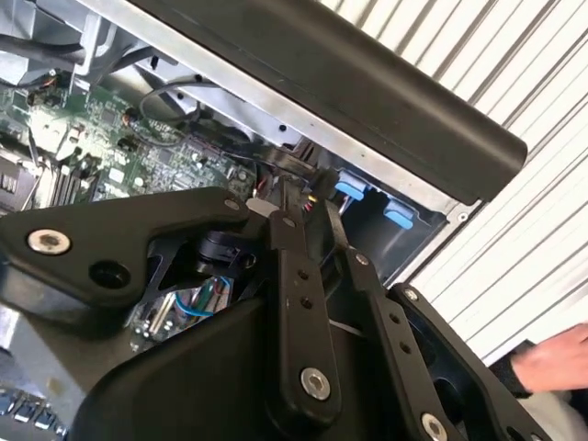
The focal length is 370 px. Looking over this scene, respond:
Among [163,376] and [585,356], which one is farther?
[585,356]

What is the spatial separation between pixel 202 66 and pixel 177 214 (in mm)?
92

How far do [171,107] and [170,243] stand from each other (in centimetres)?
26.5

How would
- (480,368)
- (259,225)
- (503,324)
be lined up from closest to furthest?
(480,368)
(259,225)
(503,324)

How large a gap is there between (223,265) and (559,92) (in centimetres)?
32.6

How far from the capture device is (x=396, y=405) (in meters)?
0.07

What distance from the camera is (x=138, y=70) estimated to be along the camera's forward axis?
0.32m

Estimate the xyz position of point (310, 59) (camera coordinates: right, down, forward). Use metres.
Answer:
(0.007, -0.068, 0.154)

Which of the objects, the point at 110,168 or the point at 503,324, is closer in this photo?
the point at 110,168

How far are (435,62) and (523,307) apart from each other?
29.9 cm

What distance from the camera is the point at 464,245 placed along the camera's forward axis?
0.38m

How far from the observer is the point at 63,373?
0.197ft

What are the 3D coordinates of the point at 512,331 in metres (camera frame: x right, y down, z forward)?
(0.266, 0.136, 0.436)

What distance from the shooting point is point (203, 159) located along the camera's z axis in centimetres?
33.9

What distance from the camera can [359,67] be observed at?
0.15m

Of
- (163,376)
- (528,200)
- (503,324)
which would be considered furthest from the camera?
(503,324)

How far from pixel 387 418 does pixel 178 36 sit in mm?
158

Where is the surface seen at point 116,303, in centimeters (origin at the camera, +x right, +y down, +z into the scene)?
(-3.1, 1.5, 6.4)

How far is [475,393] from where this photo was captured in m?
0.09

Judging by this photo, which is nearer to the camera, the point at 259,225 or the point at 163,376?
the point at 163,376

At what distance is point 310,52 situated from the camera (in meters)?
0.15

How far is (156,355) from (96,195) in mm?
359

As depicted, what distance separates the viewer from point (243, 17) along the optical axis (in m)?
0.15
